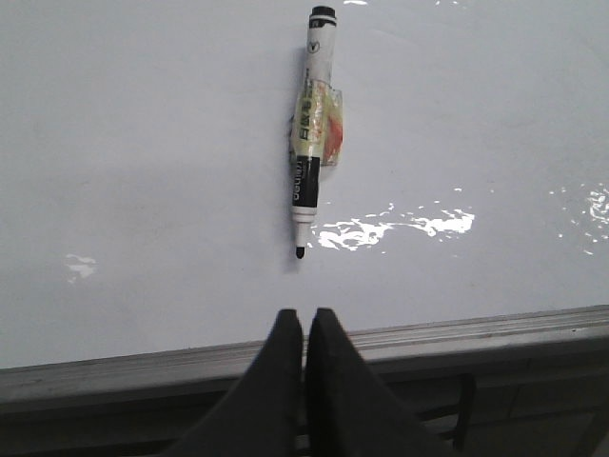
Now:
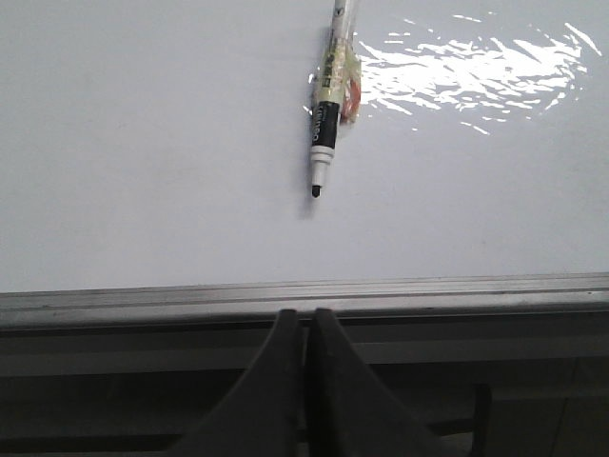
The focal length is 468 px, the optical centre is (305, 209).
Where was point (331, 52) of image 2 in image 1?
[307, 98]
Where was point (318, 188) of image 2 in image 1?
[302, 249]
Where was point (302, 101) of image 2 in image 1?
[279, 141]
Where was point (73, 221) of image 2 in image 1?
[51, 293]
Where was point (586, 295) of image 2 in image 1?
[570, 333]
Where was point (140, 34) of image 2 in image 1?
[89, 72]
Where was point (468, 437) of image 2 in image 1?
[454, 419]
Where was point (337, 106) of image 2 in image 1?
[317, 159]
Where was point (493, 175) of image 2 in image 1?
[483, 212]
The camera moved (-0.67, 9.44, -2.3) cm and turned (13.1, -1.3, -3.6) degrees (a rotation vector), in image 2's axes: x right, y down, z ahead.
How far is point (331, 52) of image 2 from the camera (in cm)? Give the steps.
Same point in image 1: (307, 98)
Lens distortion: small
Corrected for the turn = (307, 98) rotated by (-13.1, 1.3, 3.6) degrees = (321, 208)
Shift in y = 208 - 52 = 156 px
Pixels from centre = 208 - 209 = -1 px
Depth = (focal length · move down - pixels from centre · move ahead) / shift = (468 · 9.44 - (-1) · (-2.3)) / 156 = (4417.92 - 2.3) / 156 = 4415.62 / 156 = 28.3 cm
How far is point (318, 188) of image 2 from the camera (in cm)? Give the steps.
Same point in image 1: (302, 249)
Lens distortion: small
Corrected for the turn = (302, 249) rotated by (-13.1, 1.3, 3.6) degrees = (307, 361)
Shift in y = 361 - 188 = 173 px
Pixels from centre = 361 - 209 = 152 px
Depth = (focal length · move down - pixels from centre · move ahead) / shift = (468 · 9.44 - 152 · (-2.3)) / 173 = (4417.92 - (-349.6)) / 173 = 4767.52 / 173 = 27.6 cm
